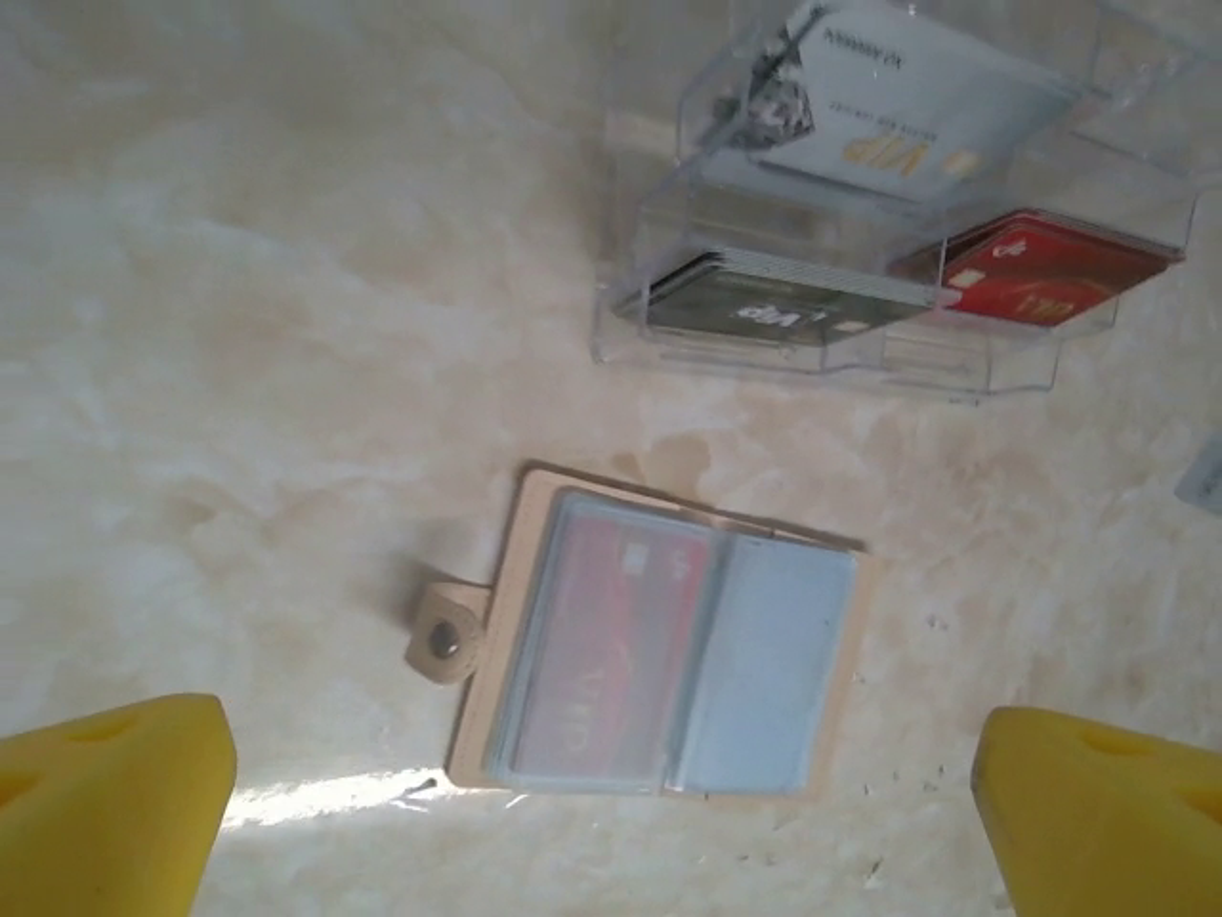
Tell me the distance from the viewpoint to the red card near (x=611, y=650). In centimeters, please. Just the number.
25.2
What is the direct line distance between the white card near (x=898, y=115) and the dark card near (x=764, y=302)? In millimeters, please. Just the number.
61
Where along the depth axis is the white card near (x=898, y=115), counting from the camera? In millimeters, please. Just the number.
195
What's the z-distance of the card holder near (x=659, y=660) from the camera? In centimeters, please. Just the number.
26.0
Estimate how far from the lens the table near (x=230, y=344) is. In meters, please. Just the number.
0.201
